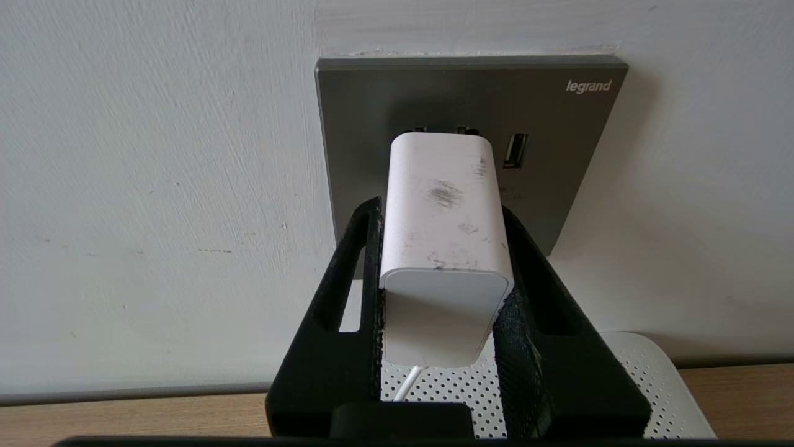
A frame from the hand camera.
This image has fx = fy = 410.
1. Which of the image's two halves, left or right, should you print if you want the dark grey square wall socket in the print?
right
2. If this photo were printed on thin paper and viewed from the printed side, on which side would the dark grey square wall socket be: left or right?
right
